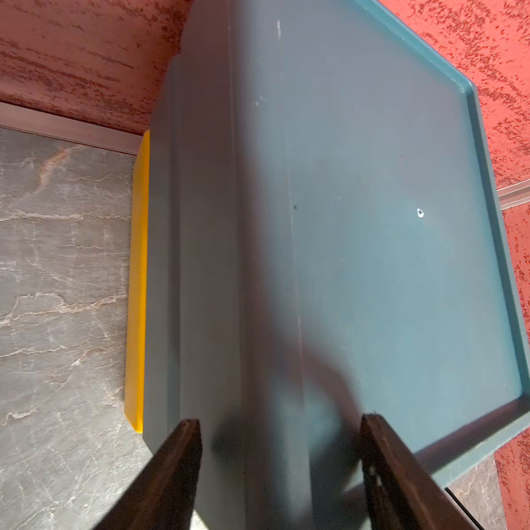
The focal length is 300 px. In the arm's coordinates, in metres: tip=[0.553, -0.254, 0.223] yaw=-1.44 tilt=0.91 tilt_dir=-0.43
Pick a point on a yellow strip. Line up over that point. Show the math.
Yellow strip: pixel (135, 354)
Spot straight below the gripper: (280, 431)
Gap right in the image: about -0.019 m
Gap up in the image: about 0.021 m
Image right, in the arm's axes = (cos(yaw), sin(yaw)) = (cos(-1.44), sin(-1.44)) = (0.130, -0.991)
Image up, in the arm's axes = (-sin(yaw), cos(yaw)) = (0.991, 0.130)
Move = gap right * image right + gap up * image up = -0.019 * (0.130, -0.991) + 0.021 * (0.991, 0.130) = (0.018, 0.022) m
Goal = tip + move = (0.553, -0.254) + (0.018, 0.022) = (0.571, -0.232) m
Distance to move = sqrt(0.018^2 + 0.022^2) = 0.028 m
Lined up before the move (within 0.02 m)? 0.028 >= 0.02, so no
